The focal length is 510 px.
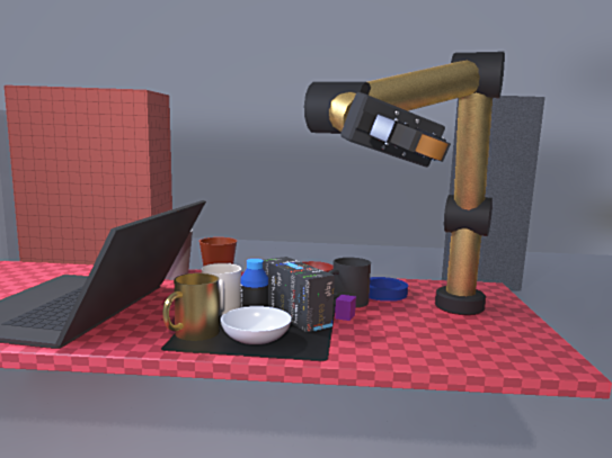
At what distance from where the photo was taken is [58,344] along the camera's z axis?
0.813 metres

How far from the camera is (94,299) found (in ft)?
2.738

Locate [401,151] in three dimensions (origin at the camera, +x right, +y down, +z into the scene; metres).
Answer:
(0.123, -0.099, 0.659)

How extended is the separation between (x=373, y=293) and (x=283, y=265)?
23.6 cm

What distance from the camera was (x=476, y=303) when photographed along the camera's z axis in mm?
1018

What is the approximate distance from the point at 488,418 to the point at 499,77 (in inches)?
66.46

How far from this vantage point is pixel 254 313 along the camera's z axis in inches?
36.42

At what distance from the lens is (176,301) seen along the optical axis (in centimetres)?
86.4

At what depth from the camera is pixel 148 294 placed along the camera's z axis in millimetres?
1093

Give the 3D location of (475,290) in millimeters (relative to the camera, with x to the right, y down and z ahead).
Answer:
(347, 128, 1043)

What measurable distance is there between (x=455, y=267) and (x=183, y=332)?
21.52 inches

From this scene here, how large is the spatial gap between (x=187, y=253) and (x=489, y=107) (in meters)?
0.731

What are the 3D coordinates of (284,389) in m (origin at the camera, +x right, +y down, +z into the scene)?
(-0.097, 0.732, 2.311)

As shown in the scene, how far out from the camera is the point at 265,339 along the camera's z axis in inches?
32.52

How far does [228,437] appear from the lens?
6.359 feet

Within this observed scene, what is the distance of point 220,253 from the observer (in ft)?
3.899

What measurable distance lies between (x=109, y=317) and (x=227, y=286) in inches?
8.68

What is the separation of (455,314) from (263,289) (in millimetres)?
394
